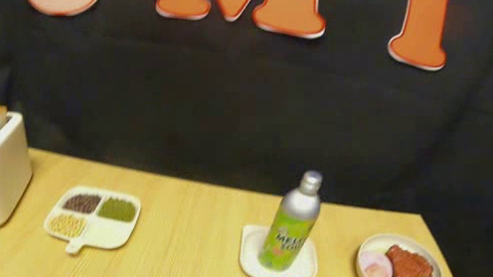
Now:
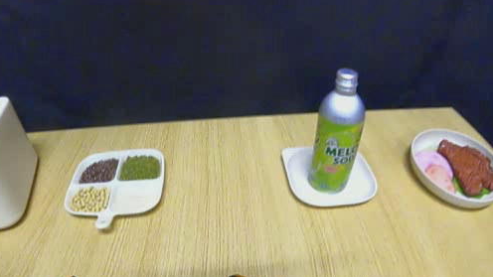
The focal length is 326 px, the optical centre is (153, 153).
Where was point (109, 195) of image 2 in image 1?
[85, 225]
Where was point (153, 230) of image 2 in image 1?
[112, 265]
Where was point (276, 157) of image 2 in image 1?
[237, 230]
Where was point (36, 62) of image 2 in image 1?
[56, 86]
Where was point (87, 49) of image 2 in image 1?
[105, 88]
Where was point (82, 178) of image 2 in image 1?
[65, 204]
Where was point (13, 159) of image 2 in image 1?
[10, 170]
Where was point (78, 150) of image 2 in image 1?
[69, 178]
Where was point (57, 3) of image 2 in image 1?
[89, 38]
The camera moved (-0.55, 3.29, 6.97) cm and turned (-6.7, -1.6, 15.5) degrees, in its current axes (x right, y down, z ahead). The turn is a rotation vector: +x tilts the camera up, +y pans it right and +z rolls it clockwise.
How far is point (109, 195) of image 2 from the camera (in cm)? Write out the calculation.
In image 1: (85, 225)
Lens distortion: too large to triangulate
Depth ≈ 50.0 cm
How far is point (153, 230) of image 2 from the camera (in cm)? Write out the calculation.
In image 1: (112, 265)
Lens distortion: too large to triangulate
Depth ≈ 43.7 cm
